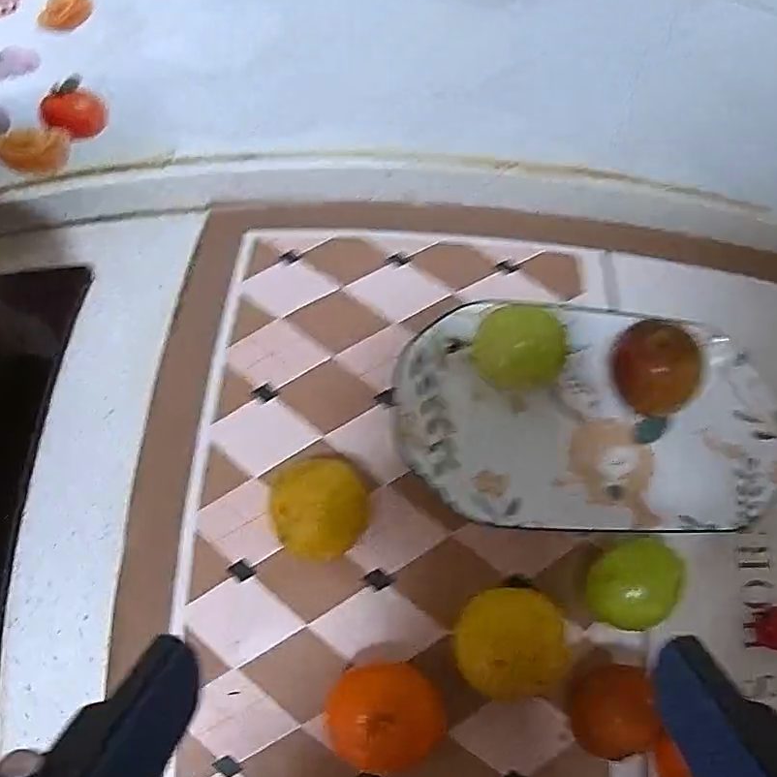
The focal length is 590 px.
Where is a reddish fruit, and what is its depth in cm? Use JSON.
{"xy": [775, 626], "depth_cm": 32.5}
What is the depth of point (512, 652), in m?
0.28
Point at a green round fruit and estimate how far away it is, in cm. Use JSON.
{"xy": [636, 582], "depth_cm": 30.7}
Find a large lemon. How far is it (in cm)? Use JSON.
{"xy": [512, 648], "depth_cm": 28.2}
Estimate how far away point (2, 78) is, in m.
0.29
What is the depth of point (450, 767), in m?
0.31
